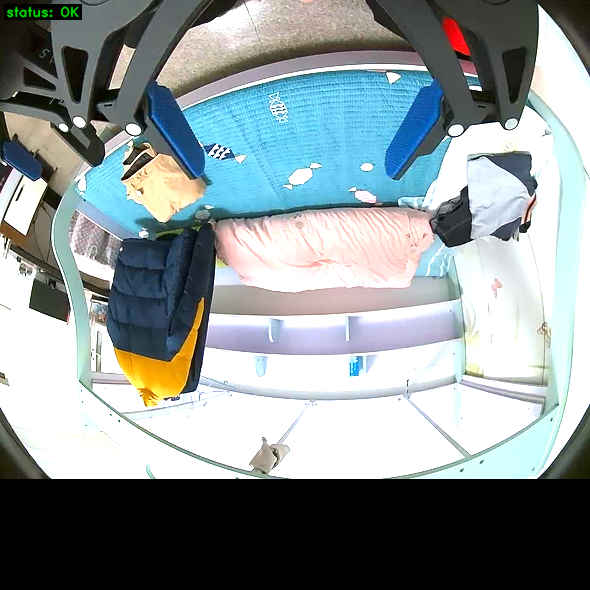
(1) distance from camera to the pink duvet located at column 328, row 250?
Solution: 936 mm
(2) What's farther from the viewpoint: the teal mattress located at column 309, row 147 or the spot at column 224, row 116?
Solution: the teal mattress located at column 309, row 147
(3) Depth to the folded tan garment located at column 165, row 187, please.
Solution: 682 mm
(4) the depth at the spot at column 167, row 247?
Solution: 941 mm
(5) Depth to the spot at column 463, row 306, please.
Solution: 1073 mm
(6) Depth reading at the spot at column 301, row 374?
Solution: 1244 mm
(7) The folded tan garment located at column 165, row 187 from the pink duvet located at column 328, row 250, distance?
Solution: 676 mm
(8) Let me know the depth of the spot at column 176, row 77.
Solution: 730 mm
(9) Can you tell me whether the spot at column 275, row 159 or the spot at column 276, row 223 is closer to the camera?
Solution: the spot at column 275, row 159
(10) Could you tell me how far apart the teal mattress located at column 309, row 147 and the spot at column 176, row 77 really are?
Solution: 747 mm
